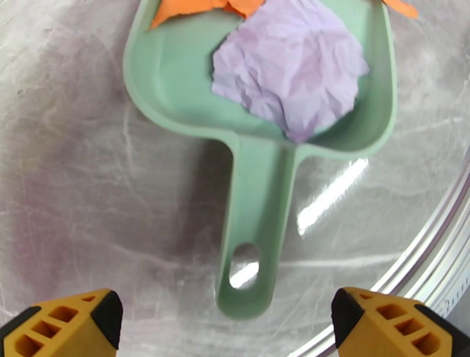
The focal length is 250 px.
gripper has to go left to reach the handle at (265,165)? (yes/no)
no
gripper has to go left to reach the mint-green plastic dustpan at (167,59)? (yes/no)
yes
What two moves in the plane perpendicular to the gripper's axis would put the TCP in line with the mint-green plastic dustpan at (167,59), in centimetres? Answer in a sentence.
The sideways and vertical offset from the gripper's axis to the mint-green plastic dustpan at (167,59) is 3.7 cm to the left and 9.0 cm up.
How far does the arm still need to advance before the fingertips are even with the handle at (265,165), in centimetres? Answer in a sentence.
Projected onto the approach axis, the distance from the fingertips to the handle at (265,165) comes to 3.8 cm.
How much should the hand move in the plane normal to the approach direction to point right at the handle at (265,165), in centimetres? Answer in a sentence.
The sideways and vertical offset from the gripper's axis to the handle at (265,165) is 1.3 cm to the right and 4.4 cm up.
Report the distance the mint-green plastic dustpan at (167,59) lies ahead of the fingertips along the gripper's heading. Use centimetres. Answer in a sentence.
The approach-axis offset between the TCP and the mint-green plastic dustpan at (167,59) is 8.4 cm.
